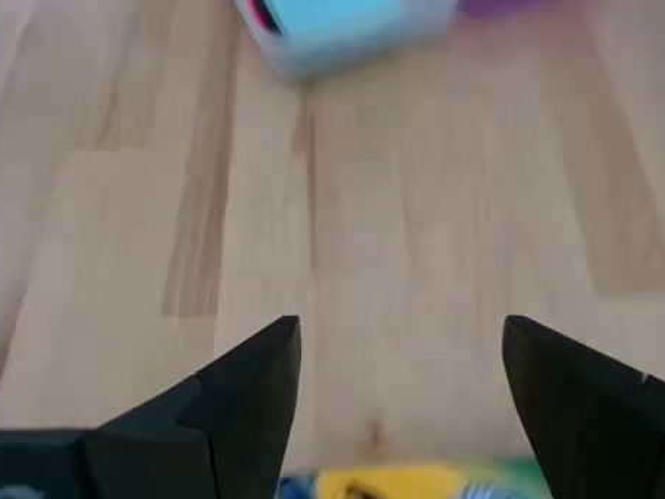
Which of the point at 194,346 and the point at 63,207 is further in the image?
the point at 63,207

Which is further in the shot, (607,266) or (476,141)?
(476,141)

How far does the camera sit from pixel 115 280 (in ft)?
0.76

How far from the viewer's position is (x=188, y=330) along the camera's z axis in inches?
8.67

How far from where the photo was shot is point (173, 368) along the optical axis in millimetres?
213

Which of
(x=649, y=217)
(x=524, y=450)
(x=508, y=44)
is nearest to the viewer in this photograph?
(x=524, y=450)

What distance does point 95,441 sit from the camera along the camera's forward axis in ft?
0.12

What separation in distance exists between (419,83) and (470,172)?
6.9 cm

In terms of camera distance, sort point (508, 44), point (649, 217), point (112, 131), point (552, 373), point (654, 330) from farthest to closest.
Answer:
1. point (508, 44)
2. point (112, 131)
3. point (649, 217)
4. point (654, 330)
5. point (552, 373)

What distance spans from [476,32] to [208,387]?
1.003 ft

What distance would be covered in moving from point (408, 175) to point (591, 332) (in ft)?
0.40

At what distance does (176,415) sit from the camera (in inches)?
2.45

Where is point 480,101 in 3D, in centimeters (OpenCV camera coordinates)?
(8.9, -8.9, 27.8)

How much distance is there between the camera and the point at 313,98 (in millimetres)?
281

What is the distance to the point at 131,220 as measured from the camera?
24.7 centimetres

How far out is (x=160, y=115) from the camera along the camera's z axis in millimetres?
277

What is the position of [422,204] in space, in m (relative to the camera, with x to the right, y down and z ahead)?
(0.048, -0.024, 0.247)

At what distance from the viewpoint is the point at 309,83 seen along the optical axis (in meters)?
0.29

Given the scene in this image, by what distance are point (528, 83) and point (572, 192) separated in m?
0.08

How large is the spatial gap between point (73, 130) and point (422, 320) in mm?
221

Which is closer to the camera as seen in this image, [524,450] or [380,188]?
[524,450]

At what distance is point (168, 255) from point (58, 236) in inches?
2.27

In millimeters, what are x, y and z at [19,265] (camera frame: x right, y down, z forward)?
(-153, 8, 237)
